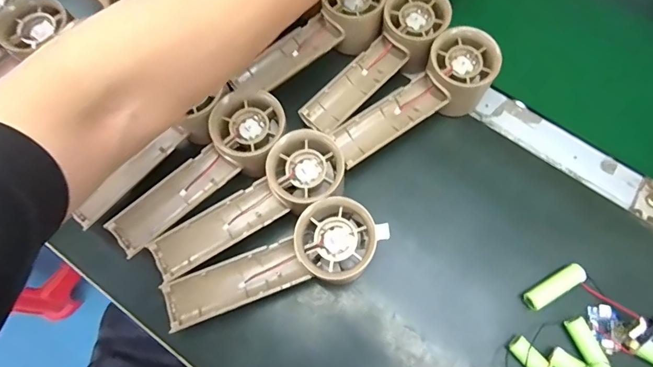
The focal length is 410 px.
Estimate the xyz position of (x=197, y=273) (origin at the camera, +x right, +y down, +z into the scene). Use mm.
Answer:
(-92, 64, 306)

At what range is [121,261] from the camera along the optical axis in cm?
33.5

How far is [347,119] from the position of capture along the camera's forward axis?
1.122ft

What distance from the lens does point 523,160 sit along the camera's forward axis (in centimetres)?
35.6

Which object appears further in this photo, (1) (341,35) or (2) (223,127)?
(1) (341,35)

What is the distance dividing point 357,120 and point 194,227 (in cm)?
15.4

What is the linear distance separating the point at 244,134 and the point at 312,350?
0.175 meters

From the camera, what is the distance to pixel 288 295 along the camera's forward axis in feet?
1.081

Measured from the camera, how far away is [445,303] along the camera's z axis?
1.049ft

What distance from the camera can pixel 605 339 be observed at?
0.976 feet

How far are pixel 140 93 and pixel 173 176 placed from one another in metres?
0.118

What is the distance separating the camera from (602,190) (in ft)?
1.117

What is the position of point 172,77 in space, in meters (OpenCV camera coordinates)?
(-0.086, -0.060, 0.235)

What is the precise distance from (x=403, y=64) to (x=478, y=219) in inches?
5.94

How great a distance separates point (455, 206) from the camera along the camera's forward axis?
1.140 feet

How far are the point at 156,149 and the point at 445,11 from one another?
270 millimetres

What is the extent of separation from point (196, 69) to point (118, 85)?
0.139 feet

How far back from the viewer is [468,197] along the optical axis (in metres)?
0.351

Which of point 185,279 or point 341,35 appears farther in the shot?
point 341,35

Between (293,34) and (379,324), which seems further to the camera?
(293,34)

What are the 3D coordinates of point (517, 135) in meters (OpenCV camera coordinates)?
(0.174, -0.043, 0.359)
